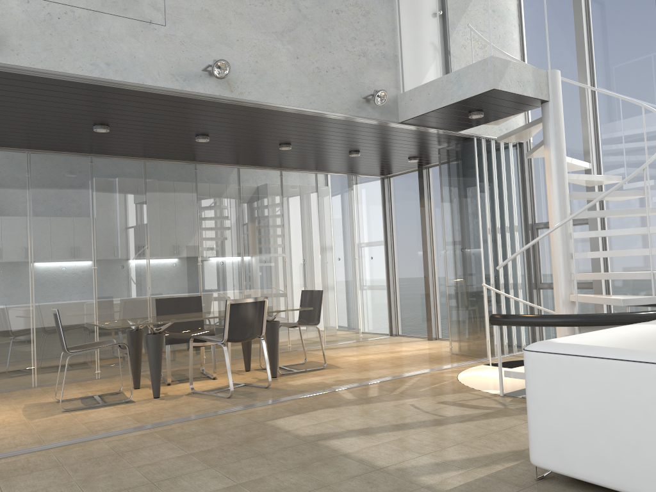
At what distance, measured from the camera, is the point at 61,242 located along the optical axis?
21.8 ft

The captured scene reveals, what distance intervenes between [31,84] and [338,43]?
284 cm

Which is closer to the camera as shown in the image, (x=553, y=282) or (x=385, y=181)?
(x=553, y=282)

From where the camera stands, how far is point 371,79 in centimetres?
592

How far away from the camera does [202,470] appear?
3.36 meters

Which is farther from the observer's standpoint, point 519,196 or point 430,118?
point 519,196

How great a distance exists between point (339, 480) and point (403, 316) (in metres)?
6.43

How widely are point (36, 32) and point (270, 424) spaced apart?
3.35m

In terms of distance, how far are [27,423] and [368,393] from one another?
9.58ft

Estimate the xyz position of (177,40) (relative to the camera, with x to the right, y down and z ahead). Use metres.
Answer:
(-1.25, -1.70, 4.71)

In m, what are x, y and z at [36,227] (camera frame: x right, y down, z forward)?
(-3.34, -0.21, 6.52)

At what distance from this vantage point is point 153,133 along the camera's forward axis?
6.03m

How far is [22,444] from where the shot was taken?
411 cm

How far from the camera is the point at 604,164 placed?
6602mm

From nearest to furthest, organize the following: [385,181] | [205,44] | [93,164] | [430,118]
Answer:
[205,44] < [430,118] < [93,164] < [385,181]

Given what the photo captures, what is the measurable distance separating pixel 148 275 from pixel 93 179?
135 centimetres

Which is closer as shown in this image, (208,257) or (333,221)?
(208,257)

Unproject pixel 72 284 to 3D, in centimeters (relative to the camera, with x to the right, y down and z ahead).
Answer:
(-300, 45, 667)

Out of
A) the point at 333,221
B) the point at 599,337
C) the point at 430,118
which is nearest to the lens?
the point at 599,337

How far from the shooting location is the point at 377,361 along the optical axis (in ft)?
23.0

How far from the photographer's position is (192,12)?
15.8 feet

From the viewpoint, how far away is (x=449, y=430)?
12.9ft

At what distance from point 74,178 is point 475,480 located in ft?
18.8
